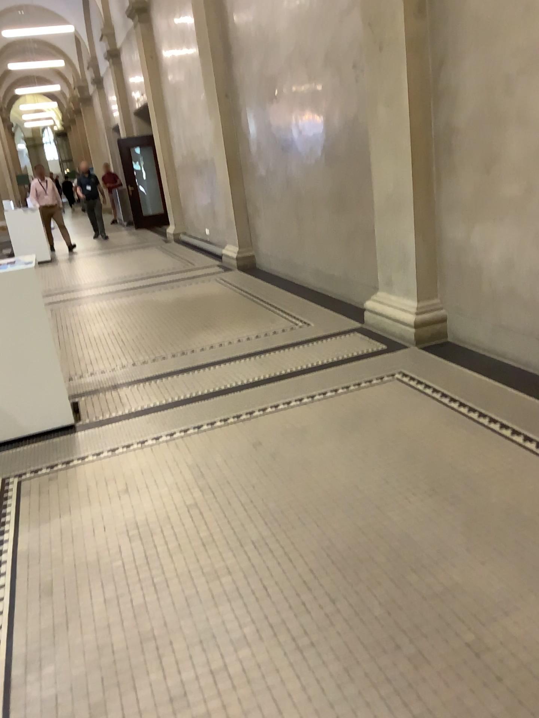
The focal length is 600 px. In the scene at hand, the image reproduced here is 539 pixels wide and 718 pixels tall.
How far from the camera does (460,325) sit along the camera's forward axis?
4148mm

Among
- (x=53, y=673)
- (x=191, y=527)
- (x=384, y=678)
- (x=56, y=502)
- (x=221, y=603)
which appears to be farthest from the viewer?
(x=56, y=502)

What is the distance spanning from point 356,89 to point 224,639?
3842 millimetres

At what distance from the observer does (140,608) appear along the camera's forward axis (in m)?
2.07

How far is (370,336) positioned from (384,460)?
6.66 ft

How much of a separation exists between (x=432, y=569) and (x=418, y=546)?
0.42 feet

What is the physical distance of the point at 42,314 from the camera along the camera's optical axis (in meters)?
3.44

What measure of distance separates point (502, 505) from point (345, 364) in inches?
75.3

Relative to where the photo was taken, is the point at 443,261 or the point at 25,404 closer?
the point at 25,404

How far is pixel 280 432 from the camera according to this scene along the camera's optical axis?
10.7 ft

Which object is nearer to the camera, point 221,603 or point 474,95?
point 221,603

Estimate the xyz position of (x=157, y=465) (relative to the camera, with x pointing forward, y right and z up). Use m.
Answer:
(3.07, -0.58, -0.56)

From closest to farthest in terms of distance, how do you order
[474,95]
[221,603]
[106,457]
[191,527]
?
[221,603]
[191,527]
[106,457]
[474,95]

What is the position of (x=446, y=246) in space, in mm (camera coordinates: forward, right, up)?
(4113, 1208, 757)

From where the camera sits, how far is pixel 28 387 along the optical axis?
3.48 metres

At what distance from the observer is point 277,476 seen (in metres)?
2.80

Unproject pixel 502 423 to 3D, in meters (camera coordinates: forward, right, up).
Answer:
(3.02, 1.17, -0.34)

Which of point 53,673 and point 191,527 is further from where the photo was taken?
point 191,527

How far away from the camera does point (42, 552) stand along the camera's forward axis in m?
2.46

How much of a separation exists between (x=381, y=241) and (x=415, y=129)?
2.82ft

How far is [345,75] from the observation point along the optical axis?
178 inches

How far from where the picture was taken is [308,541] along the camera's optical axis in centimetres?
231

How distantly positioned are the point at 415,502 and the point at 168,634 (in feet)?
3.63
